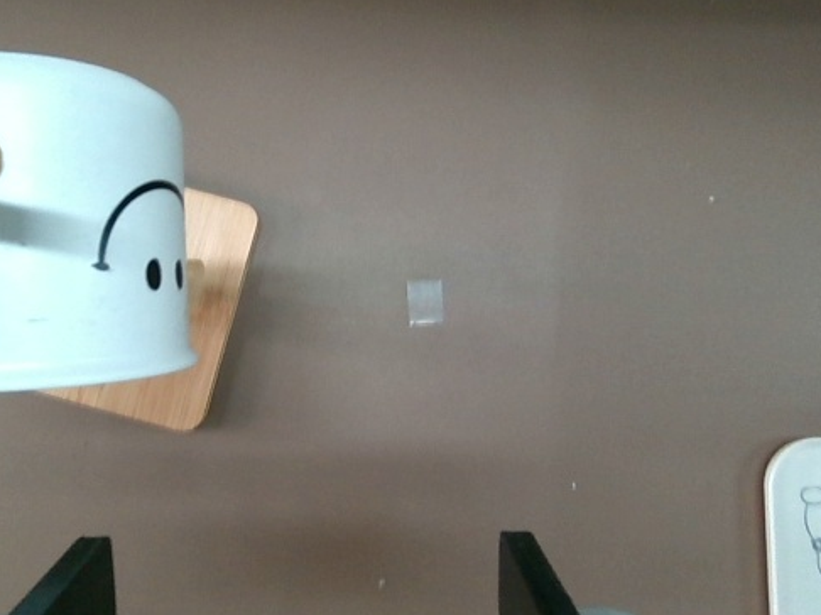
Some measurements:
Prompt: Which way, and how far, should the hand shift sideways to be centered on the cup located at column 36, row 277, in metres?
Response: Seen from the wrist camera, the cup located at column 36, row 277 is offset from the fingertips by 0.070 m left.

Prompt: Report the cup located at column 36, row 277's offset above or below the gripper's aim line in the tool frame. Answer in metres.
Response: The vertical component of the cup located at column 36, row 277's offset from the gripper axis, in the wrist image, is 0.068 m up.

